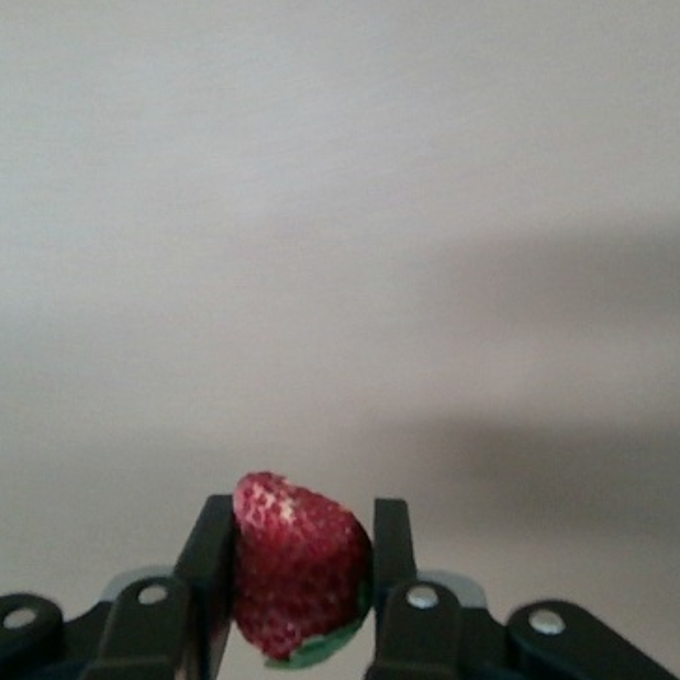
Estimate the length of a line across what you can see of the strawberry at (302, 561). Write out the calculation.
Physical size ≈ 3.3 cm
Opposite edges: (302, 488), (302, 665)
Apparent size = 665 - 488 = 177 px
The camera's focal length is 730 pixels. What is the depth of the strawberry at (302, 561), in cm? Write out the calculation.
Distance = focal length · physical size / apparent size = 730 · 3.3 / 177 = 13.6 cm
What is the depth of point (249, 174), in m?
0.240
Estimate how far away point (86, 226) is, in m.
0.255
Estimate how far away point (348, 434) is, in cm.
24.5
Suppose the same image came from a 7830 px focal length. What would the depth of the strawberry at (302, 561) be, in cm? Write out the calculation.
Distance = focal length · physical size / apparent size = 7830 · 3.3 / 177 = 146.0 cm
